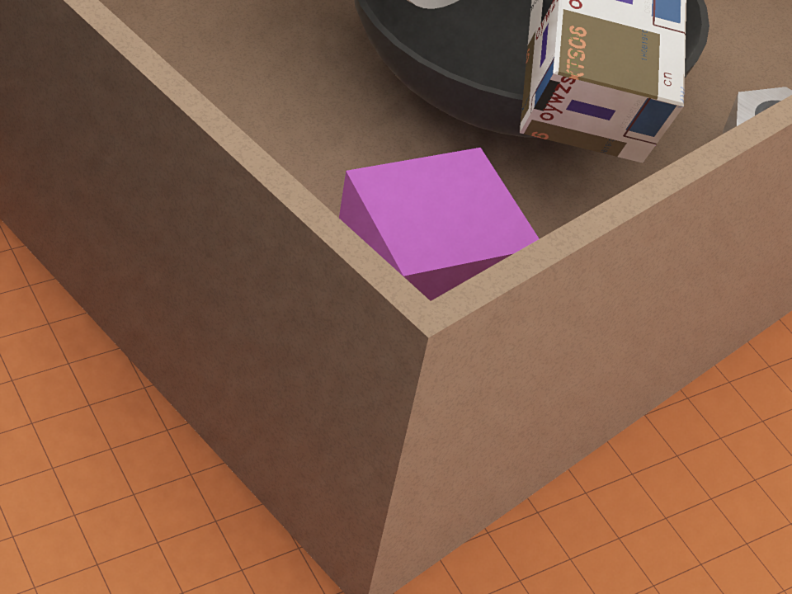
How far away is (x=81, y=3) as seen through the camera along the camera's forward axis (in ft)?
1.259

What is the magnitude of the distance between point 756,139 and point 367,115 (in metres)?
0.202

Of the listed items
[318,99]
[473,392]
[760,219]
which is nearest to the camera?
[473,392]

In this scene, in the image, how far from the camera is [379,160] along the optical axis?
53.5 centimetres

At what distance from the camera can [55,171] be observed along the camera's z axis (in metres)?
0.437

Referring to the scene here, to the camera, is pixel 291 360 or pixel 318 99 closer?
pixel 291 360

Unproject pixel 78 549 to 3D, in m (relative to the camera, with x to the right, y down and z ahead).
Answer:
(-0.091, 0.073, 0.407)

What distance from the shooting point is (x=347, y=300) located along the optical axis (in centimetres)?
33.7

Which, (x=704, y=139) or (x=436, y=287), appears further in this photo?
(x=704, y=139)

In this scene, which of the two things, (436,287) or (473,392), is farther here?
(436,287)

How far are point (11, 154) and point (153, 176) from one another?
0.092 m

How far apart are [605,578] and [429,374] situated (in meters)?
0.128

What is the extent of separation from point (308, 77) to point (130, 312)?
0.531ft

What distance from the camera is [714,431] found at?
47.1 cm

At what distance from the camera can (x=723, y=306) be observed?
0.454m

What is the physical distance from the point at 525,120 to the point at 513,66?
102 millimetres

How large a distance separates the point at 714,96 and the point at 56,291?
28.6cm

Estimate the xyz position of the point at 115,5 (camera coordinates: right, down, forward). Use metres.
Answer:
(-0.115, -0.119, 0.578)

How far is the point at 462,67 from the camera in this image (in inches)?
22.64

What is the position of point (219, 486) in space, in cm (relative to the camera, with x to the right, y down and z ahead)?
(-5.3, 5.7, 42.8)

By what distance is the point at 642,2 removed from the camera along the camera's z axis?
1.583ft

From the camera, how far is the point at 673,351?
448 millimetres

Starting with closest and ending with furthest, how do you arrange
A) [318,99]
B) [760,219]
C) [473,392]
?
[473,392] < [760,219] < [318,99]
